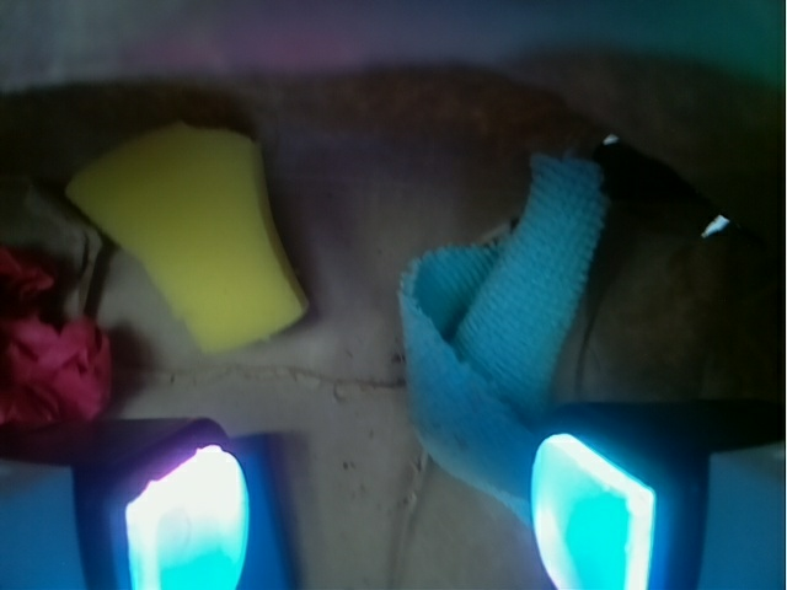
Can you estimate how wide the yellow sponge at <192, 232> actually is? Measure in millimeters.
Something like 37 millimeters.
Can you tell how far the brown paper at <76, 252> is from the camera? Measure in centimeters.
Approximately 10.8 centimeters.
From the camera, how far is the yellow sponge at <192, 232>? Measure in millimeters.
Around 94 millimeters.
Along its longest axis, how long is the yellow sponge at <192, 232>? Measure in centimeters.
Estimated 5.7 centimeters.
